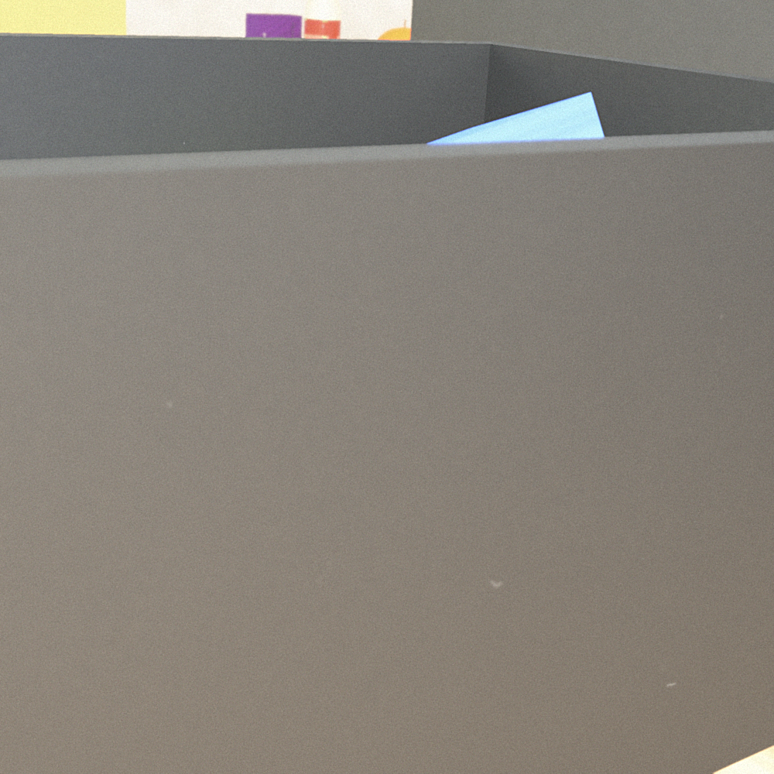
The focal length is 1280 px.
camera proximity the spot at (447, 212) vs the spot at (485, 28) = the spot at (447, 212)
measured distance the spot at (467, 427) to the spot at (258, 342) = 38 millimeters
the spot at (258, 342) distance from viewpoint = 155 millimeters
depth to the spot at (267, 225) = 150 millimeters
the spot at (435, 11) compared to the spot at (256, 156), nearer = the spot at (256, 156)
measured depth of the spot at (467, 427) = 179 millimeters
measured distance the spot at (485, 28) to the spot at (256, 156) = 567 millimeters
